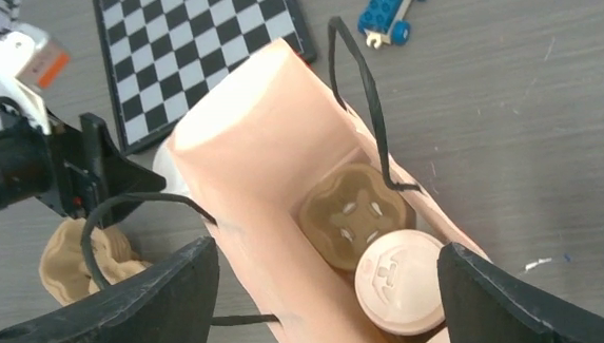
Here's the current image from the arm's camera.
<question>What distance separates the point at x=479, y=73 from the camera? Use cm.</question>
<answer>52.2 cm.</answer>
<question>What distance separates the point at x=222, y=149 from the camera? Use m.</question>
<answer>0.351 m.</answer>
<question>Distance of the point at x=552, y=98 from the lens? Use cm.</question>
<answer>48.2 cm.</answer>
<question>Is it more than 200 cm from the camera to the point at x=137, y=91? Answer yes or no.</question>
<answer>No.</answer>
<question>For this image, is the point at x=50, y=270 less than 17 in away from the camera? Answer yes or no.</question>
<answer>No.</answer>
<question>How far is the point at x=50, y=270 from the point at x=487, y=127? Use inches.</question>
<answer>22.4 in.</answer>
